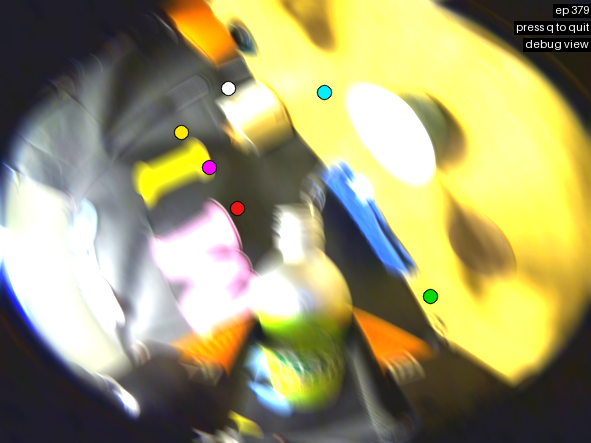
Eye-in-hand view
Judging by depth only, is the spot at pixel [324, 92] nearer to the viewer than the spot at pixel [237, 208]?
yep
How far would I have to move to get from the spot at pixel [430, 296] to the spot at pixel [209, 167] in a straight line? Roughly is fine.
674 millimeters
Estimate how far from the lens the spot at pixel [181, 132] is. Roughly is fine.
543 millimeters
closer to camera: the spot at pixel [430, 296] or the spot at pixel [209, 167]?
the spot at pixel [430, 296]
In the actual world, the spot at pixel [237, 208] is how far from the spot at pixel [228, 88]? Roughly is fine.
474 millimeters
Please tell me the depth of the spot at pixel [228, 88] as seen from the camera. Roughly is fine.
504 millimeters
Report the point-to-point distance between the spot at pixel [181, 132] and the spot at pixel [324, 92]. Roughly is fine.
559 millimeters
